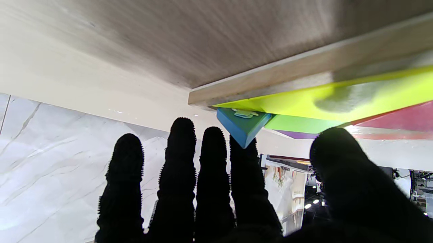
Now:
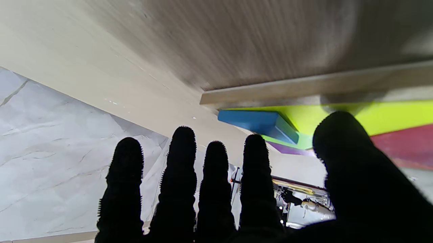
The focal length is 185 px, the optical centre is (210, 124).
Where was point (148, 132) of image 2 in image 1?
[163, 133]
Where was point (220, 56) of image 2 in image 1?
[188, 50]
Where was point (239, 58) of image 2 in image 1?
[209, 49]
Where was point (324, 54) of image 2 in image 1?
[302, 26]
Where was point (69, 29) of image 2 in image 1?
[38, 52]
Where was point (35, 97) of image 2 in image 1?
[49, 117]
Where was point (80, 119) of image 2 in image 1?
[95, 131]
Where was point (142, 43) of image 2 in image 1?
[108, 52]
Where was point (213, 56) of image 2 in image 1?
[182, 52]
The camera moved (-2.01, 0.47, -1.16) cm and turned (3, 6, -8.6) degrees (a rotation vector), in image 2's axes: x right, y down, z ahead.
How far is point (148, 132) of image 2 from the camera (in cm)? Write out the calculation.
In image 1: (163, 133)
Lens distortion: small
Corrected for the turn = (163, 133) rotated by (-3, -6, 8.6) degrees = (140, 134)
Parallax in x = 140 - 148 = -8 px, too small to triangulate
Depth ~ 53.7 cm
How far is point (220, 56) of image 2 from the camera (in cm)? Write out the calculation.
In image 1: (188, 50)
Lens distortion: small
Corrected for the turn = (188, 50) rotated by (-3, -6, 8.6) degrees = (179, 56)
Parallax in x = 179 - 220 = -41 px
Pixels from centre = 179 - 210 = -31 px
Depth = (focal length * move right - pixels from centre * move ahead) / parallax = (185 * (-2.01) - (-31) * (-1.16)) / (-41) = (-371.85 - 35.96) / (-41) = -407.81 / (-41) = 9.9 cm
